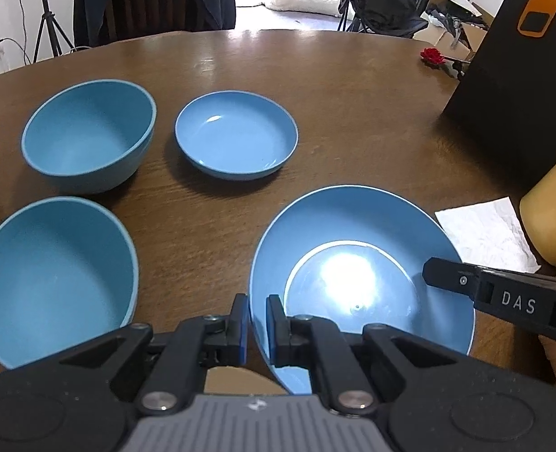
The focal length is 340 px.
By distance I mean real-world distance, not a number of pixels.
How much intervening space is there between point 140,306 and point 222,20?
3.791 ft

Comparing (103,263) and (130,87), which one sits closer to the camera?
(103,263)

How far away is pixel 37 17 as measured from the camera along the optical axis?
1.042m

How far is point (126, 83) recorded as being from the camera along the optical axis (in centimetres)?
33.1

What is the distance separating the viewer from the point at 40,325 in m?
0.235

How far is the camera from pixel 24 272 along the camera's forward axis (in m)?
0.239

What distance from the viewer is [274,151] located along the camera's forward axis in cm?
40.1

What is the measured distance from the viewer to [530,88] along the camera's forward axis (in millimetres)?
390

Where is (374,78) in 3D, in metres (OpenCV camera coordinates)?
(0.183, -0.272, 0.566)

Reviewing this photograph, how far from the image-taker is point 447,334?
7.07 inches

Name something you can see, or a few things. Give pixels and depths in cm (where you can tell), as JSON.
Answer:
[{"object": "small blue plate", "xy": [237, 140], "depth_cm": 40.1}, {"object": "black bag", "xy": [530, 69]}, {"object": "white paper napkin", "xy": [485, 230], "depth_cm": 41.2}, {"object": "tiny red flower", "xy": [432, 55], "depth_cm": 65.5}, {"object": "brown table", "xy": [350, 100], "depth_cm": 50.6}, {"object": "big blue plate", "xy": [359, 271], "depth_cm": 20.3}]

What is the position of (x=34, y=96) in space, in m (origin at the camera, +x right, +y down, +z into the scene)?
(-0.381, -0.203, 0.398)

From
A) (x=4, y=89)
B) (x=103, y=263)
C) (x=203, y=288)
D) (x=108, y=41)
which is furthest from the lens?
(x=108, y=41)

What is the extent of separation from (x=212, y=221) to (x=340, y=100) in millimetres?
300

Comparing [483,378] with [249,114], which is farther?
[249,114]

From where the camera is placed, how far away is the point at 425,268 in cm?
20.3

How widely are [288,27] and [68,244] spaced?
2425 millimetres

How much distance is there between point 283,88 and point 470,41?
7.208ft
